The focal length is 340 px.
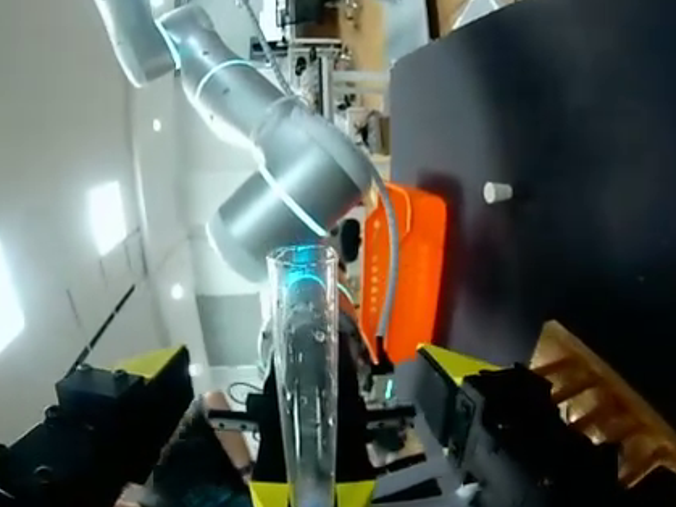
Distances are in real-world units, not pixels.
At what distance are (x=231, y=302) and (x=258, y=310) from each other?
1.660 feet

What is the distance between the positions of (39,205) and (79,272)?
70.9cm

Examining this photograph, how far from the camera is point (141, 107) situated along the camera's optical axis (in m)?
3.221

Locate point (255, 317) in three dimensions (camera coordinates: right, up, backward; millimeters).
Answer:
(-1447, -1158, -5947)

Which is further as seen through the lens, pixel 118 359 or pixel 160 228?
pixel 160 228

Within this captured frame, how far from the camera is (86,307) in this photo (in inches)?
88.30

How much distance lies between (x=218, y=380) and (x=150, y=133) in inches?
186.08

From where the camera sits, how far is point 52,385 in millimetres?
1629

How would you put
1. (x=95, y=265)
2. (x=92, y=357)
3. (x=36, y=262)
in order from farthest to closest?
1. (x=95, y=265)
2. (x=92, y=357)
3. (x=36, y=262)

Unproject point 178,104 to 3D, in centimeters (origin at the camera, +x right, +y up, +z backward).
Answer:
(-244.0, 229.5, -452.0)

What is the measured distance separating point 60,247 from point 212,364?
4706 mm

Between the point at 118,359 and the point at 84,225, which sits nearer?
the point at 84,225

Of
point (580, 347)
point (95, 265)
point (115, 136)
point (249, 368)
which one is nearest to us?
point (580, 347)

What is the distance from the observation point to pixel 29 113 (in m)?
1.433

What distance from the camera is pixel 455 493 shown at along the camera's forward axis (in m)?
0.386

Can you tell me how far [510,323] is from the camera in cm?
34.1

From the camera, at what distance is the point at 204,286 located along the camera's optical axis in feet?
18.163

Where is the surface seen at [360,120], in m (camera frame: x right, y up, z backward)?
(0.201, 1.078, -2.651)

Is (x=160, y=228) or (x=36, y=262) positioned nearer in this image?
(x=36, y=262)

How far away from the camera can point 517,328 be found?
33.0 cm

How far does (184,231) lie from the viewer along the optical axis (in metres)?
5.127

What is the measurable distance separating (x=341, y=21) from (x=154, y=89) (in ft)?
9.001

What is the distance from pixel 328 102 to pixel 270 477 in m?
1.664
